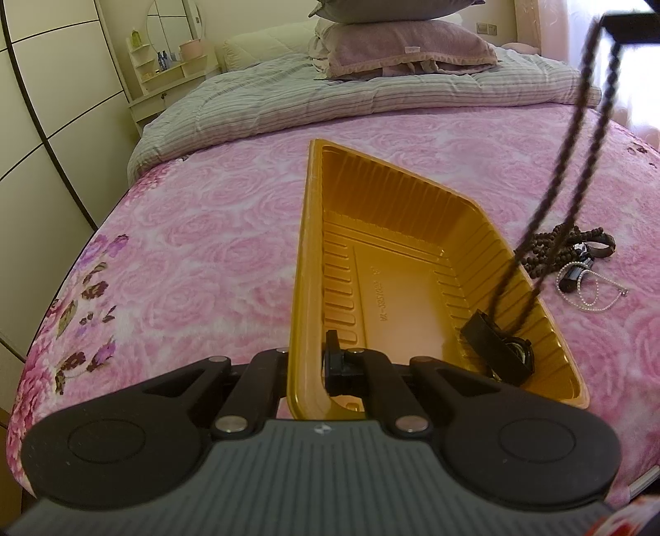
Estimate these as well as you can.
> What's the depth to pixel [245, 328]? Roughly is fine.
The camera is 30 centimeters from pixel [245, 328].
> What's the distance from my viewpoint to the gold plastic tray located at [412, 256]? Roughly is fine. Write "null" for anything that's not in the picture.
31 centimeters.
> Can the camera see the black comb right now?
No.
> Need depth of the folded quilt located at [330, 95] from the camera. Roughly is fine. Write "null" for anything that's not in the picture.
Estimated at 66 centimeters.
